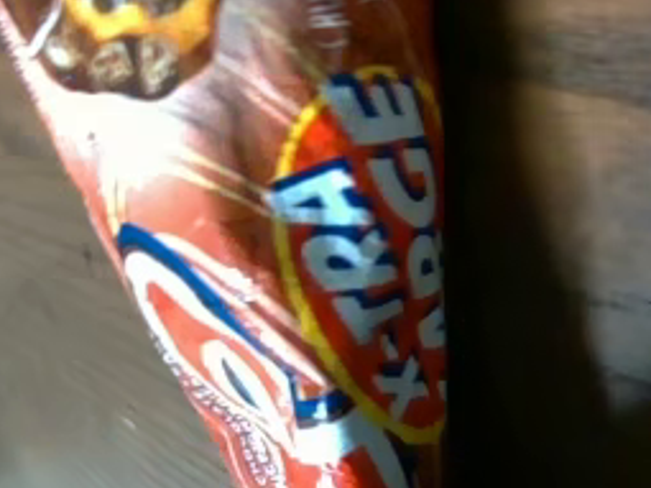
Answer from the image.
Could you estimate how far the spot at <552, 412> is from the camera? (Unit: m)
0.074

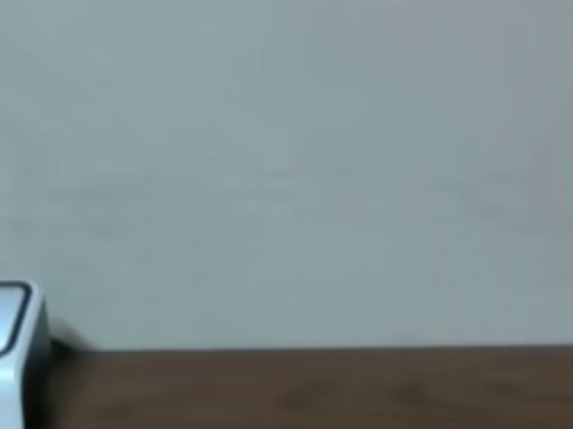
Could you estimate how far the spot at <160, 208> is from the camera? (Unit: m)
0.606

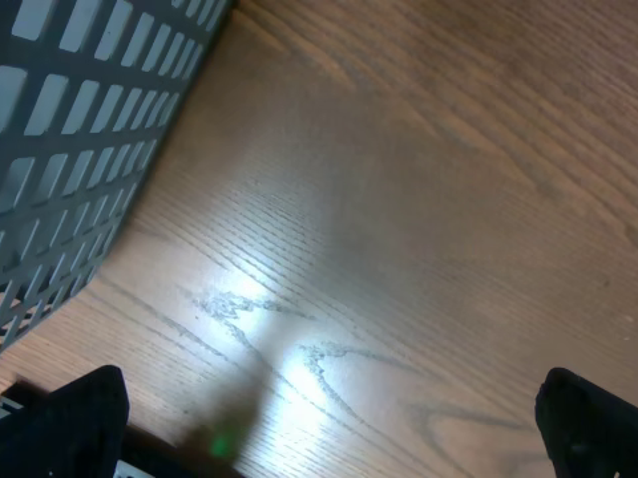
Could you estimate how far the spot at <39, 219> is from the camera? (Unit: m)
0.212

